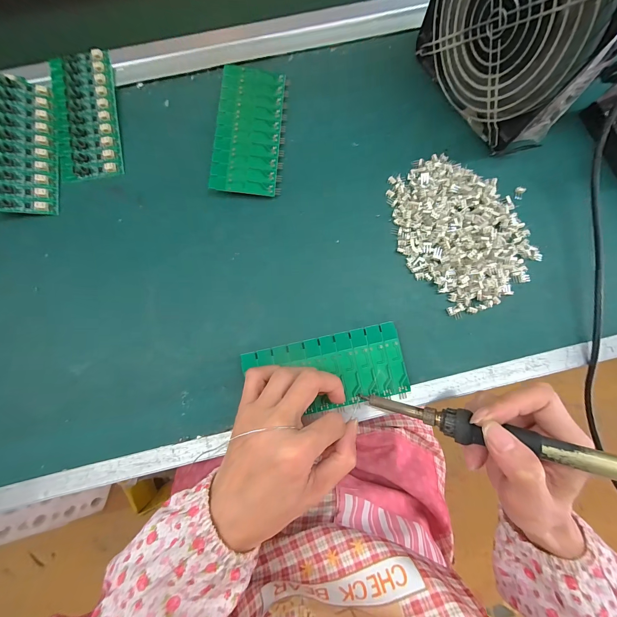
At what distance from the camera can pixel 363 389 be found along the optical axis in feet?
0.770

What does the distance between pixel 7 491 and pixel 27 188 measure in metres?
0.272

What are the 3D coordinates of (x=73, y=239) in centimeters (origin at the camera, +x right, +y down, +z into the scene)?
(-22.5, -6.6, 26.0)

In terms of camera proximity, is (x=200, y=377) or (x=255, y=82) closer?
(x=200, y=377)

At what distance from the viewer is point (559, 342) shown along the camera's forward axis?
249 mm

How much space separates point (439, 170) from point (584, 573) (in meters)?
0.333

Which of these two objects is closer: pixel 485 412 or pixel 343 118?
pixel 485 412

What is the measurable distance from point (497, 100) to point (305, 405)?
1.021 ft

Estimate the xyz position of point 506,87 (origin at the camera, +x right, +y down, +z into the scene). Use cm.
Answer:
(16.9, -18.8, 23.2)

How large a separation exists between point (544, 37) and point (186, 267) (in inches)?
13.03

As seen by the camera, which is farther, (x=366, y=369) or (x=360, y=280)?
(x=360, y=280)

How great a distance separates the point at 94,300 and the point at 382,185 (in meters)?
0.299

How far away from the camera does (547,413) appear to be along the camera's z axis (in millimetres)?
169

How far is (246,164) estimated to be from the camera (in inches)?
10.47

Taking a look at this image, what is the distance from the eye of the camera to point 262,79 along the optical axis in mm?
287

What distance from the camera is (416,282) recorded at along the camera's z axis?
10.18 inches

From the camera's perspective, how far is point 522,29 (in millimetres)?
204

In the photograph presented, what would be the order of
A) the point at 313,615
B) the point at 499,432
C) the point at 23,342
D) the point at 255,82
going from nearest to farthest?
the point at 499,432 < the point at 313,615 < the point at 23,342 < the point at 255,82

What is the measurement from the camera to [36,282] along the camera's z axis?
256 mm

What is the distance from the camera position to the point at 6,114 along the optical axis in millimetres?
262

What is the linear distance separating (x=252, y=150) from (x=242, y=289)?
0.138m

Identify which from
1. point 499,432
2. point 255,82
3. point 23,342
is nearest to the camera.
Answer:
point 499,432

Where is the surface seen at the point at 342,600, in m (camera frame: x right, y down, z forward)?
(0.027, 0.231, 0.215)
